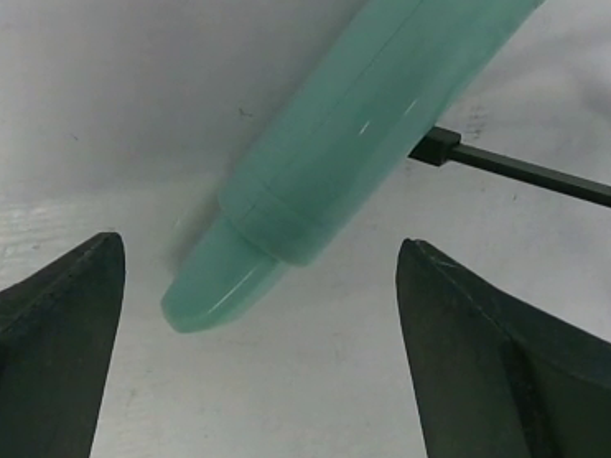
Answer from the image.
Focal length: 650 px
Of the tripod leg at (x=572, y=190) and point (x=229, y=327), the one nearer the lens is the tripod leg at (x=572, y=190).
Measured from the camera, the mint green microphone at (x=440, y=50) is 0.152 m away.
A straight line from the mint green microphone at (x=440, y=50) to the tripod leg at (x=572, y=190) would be 0.050 m long.
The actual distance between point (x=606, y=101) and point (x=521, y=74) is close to 0.037 m.
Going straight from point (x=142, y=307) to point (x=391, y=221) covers 0.081 m.
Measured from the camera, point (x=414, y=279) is 0.130 m away.
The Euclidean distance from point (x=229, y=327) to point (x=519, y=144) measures 0.110 m.
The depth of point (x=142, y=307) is 0.192 m.
